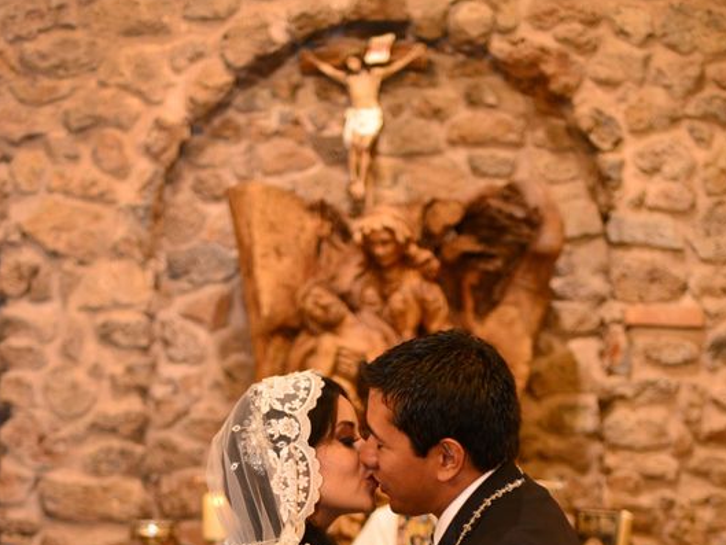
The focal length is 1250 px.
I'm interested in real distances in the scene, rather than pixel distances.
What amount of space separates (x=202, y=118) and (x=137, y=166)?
13.8 inches

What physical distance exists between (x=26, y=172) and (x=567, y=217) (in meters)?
2.29

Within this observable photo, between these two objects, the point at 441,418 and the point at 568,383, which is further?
the point at 568,383

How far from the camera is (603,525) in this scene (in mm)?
4731

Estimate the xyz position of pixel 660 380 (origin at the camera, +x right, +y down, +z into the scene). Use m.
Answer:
(1.19, 0.43, 5.01)

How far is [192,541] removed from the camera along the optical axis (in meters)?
5.25

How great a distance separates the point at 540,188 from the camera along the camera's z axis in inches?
197

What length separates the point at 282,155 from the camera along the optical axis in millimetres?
5389

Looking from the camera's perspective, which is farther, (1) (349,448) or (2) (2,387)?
(2) (2,387)

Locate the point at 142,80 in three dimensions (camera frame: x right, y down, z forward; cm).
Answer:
(-93, -81, 526)

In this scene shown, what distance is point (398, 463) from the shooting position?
2.12m

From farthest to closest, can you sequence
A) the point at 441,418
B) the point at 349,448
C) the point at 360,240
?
the point at 360,240, the point at 349,448, the point at 441,418

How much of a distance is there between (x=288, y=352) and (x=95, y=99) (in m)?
1.37

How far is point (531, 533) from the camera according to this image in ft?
6.44

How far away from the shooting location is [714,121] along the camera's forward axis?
17.0 ft

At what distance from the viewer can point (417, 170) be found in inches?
210

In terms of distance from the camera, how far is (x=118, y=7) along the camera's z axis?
5.32 m

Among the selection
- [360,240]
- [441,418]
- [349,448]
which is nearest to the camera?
[441,418]

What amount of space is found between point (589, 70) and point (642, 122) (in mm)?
306

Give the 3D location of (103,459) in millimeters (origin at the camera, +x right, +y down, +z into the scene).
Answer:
(-1055, 759, 5096)

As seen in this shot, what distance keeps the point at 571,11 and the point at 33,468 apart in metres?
2.90

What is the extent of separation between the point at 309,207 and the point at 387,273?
506 mm
